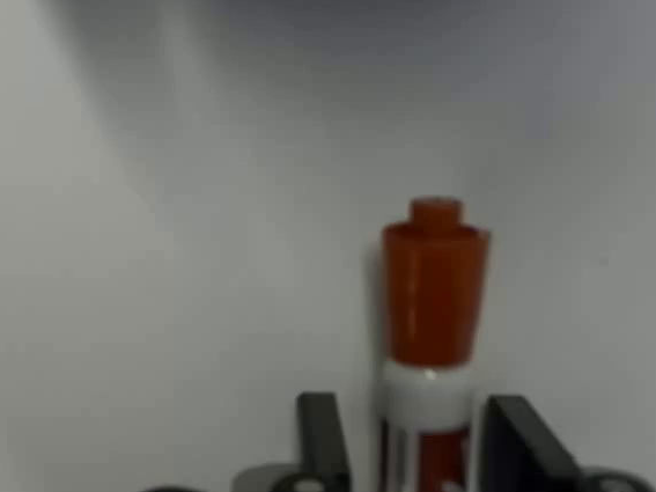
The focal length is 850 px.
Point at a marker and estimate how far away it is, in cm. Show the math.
Location: (435, 249)
Opposite edges: (381, 409), (472, 417)
Span in the image = sqrt((472 - 381)^2 + (417 - 409)^2) = 91 px
True span ≈ 1.7 cm
Distance = focal length * true span / span in the image = 850 * 1.7 / 91 = 15.9 cm
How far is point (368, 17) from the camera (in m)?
0.157
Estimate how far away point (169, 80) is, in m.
0.165
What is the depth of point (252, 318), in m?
0.175
